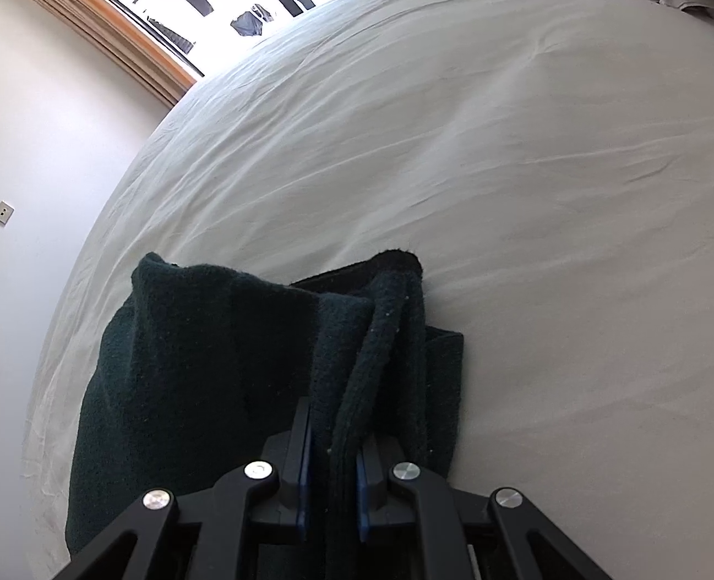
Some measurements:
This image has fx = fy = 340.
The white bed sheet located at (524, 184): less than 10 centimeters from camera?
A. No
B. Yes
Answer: A. No
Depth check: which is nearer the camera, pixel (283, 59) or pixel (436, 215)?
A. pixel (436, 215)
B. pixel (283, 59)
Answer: A. pixel (436, 215)
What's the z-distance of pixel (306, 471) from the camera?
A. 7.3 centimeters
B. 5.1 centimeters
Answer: A. 7.3 centimeters
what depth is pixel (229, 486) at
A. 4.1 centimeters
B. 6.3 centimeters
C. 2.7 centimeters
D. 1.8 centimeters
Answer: B. 6.3 centimeters
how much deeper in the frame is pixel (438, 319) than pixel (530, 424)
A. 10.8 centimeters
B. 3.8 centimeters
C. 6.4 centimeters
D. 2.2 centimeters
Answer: B. 3.8 centimeters
